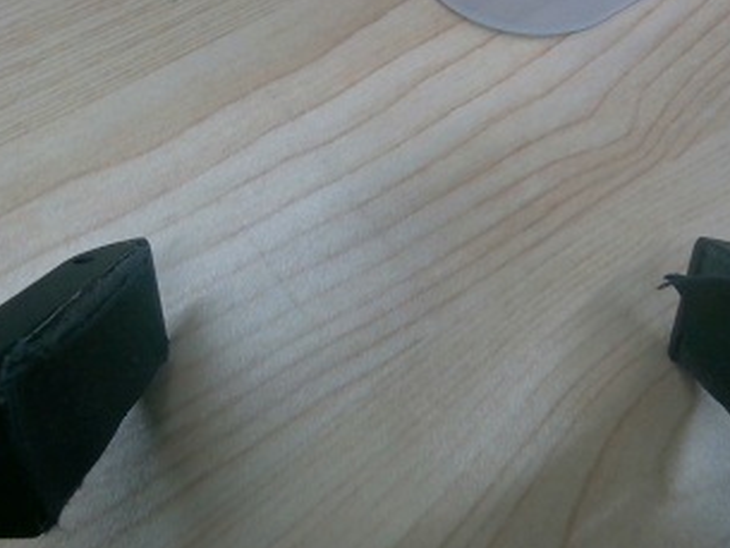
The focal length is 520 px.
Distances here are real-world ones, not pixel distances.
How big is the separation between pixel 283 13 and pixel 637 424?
121mm

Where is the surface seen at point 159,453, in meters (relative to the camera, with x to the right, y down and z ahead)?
(-0.036, 0.032, 0.093)

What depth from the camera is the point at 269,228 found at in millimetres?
108

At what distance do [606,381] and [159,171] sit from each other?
100 millimetres

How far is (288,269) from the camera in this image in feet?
0.343

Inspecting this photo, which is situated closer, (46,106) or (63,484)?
(63,484)

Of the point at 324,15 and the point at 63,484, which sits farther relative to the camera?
the point at 324,15

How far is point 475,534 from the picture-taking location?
0.086 meters

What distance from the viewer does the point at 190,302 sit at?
4.03 inches

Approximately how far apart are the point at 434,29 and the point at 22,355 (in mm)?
111

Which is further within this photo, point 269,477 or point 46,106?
point 46,106

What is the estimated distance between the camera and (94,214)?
11.0 centimetres

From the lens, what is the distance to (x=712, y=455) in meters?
0.089

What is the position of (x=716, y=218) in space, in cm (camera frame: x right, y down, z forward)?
(7.4, -1.2, 10.6)

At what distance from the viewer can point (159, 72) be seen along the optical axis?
12.3 centimetres

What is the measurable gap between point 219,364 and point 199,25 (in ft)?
0.278

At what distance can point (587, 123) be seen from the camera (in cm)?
11.5
